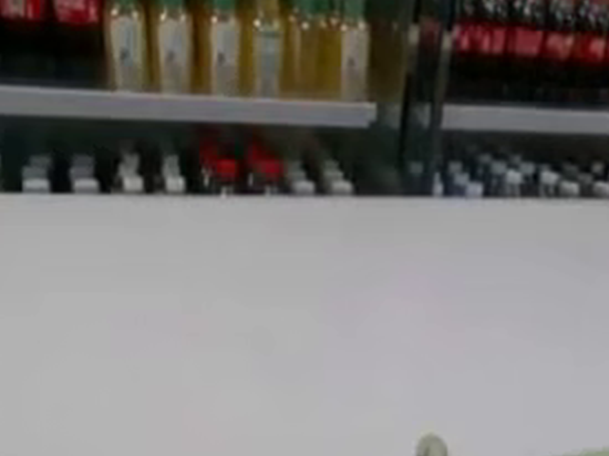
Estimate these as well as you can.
the spot at column 397, row 105 distance from viewpoint: 121.5 cm
the spot at column 373, row 218 depth value: 53.9 cm
range to the spot at column 171, row 255: 45.1 cm
